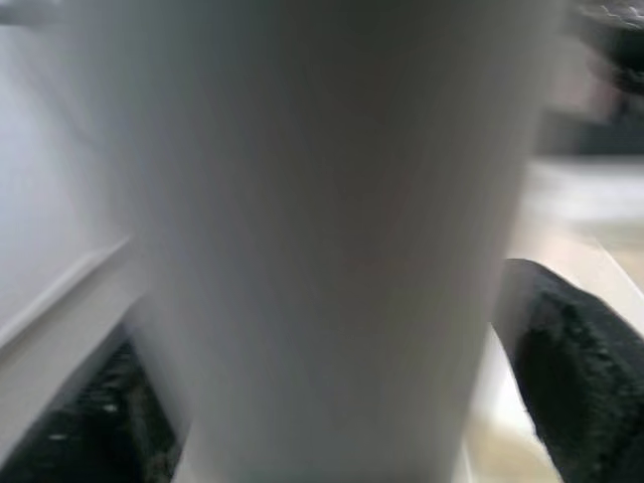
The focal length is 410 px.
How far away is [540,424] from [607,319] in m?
0.024

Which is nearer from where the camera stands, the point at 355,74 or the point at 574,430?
the point at 355,74

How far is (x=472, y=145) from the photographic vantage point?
5.9 cm

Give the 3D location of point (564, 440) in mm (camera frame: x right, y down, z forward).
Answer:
(42, 36, 72)

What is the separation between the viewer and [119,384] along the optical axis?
0.212 ft

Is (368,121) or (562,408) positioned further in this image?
(562,408)

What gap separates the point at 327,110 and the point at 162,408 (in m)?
0.060

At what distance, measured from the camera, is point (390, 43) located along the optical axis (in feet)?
0.151

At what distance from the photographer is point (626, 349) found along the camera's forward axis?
0.207ft

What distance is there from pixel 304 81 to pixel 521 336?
0.183 feet

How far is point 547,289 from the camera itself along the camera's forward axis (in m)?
0.075

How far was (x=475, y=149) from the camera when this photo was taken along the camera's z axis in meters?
0.060

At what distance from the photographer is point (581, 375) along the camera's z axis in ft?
0.220

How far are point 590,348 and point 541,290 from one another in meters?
0.013

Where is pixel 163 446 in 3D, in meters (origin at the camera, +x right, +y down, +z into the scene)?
(-0.030, 0.038, 0.074)

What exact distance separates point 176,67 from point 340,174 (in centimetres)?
2.5

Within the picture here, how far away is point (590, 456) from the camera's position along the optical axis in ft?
0.217

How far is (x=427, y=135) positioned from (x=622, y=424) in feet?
0.161

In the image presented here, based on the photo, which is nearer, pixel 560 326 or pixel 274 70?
pixel 274 70

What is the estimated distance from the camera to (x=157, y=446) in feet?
0.237

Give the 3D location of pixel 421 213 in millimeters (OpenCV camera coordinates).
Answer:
(14, -4, 59)
